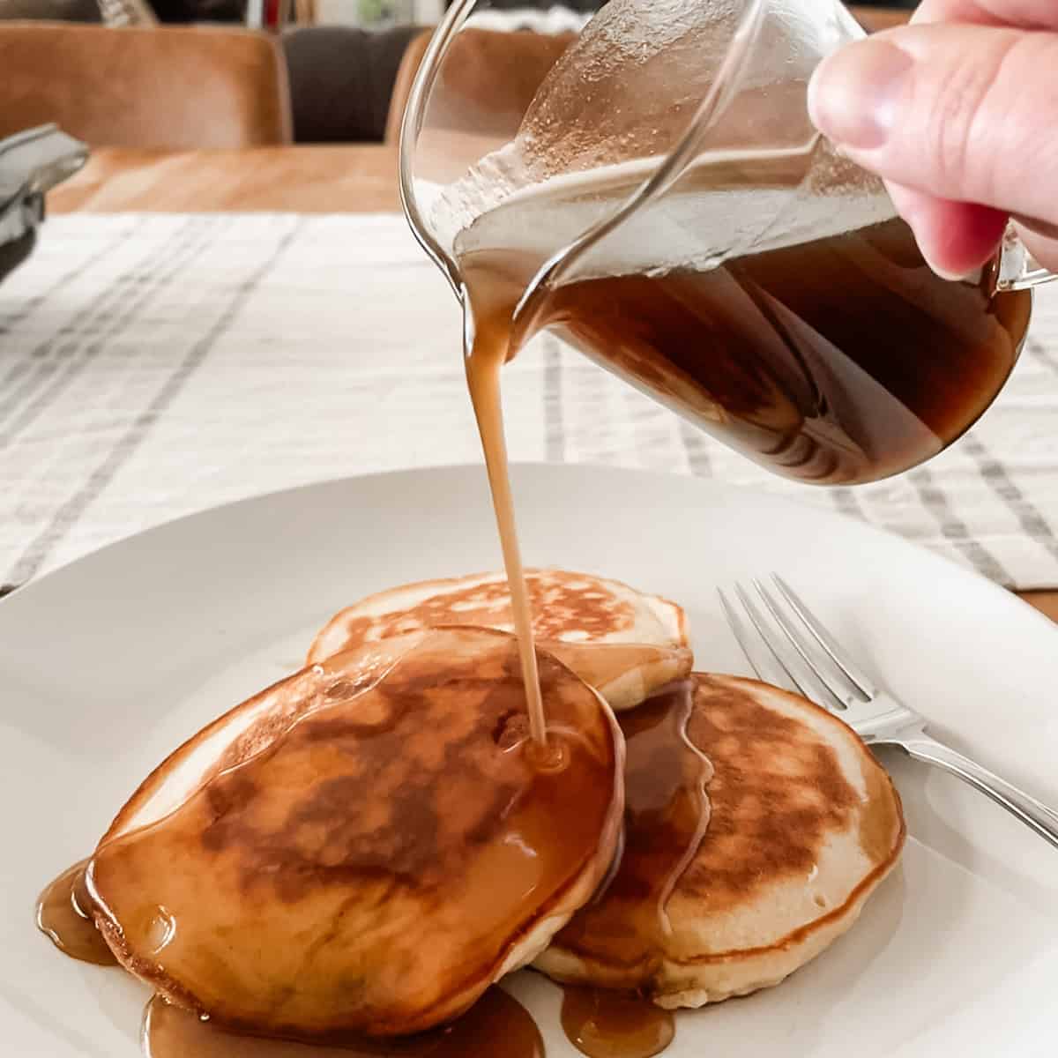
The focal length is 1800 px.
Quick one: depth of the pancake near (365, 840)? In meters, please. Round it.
That's 0.34 m.
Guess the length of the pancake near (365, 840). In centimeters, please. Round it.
Approximately 10 cm.
